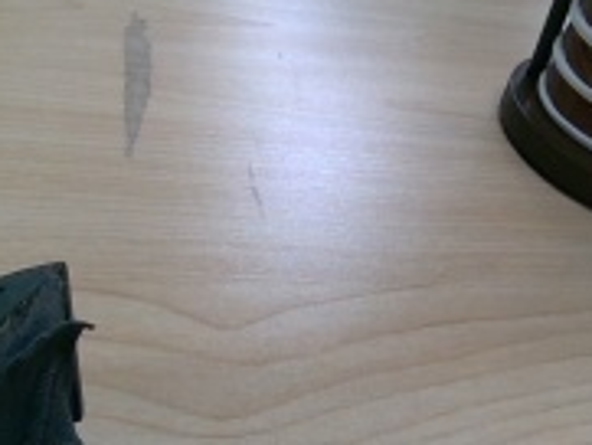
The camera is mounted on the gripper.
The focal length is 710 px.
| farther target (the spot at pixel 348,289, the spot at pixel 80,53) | The spot at pixel 80,53. |
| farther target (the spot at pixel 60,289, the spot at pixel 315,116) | The spot at pixel 315,116. |
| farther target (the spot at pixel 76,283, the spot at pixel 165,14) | The spot at pixel 165,14. |
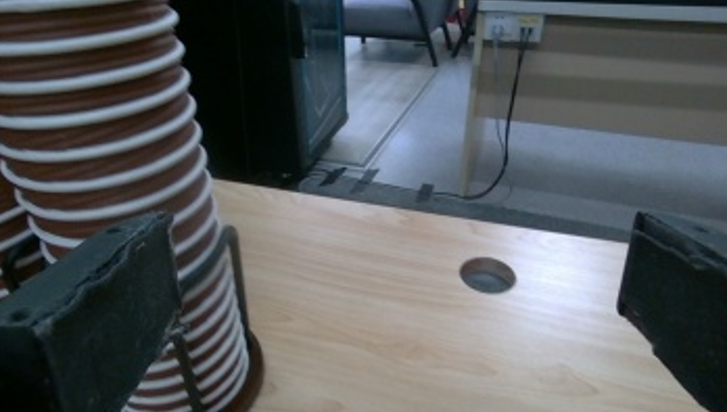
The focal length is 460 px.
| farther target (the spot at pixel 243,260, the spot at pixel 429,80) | The spot at pixel 429,80. |
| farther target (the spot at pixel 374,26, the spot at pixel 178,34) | The spot at pixel 374,26. |
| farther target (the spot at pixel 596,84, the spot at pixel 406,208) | The spot at pixel 406,208. |
